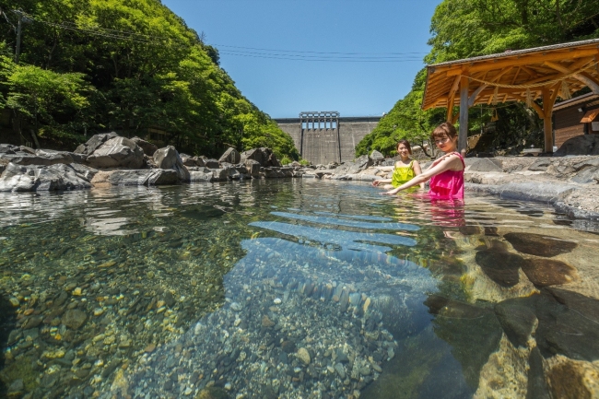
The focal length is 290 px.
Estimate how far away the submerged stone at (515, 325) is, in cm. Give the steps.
Endpoints: (504, 300), (526, 345)
Physical span ≈ 18.9 cm
Apparent span = sqrt((526 - 504)^2 + (345 - 300)^2) = 50 px
Depth = focal length * physical span / apparent span = 290 * 18.9 / 50 = 109.6 cm
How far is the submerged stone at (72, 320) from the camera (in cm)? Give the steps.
Endpoints: (61, 319), (86, 319)
Physical span ≈ 10.3 cm
Apparent span = 86 - 61 = 25 px
Depth = focal length * physical span / apparent span = 290 * 10.3 / 25 = 119.5 cm
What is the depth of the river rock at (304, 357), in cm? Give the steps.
Endpoints: (298, 349), (310, 362)
Physical span ≈ 6.3 cm
Apparent span = sqrt((310 - 298)^2 + (362 - 349)^2) = 18 px
Depth = focal length * physical span / apparent span = 290 * 6.3 / 18 = 101.5 cm
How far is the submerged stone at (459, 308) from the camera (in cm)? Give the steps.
Endpoints: (428, 296), (488, 314)
Physical span ≈ 26.1 cm
Apparent span = sqrt((488 - 428)^2 + (314 - 296)^2) = 63 px
Depth = focal length * physical span / apparent span = 290 * 26.1 / 63 = 120.1 cm
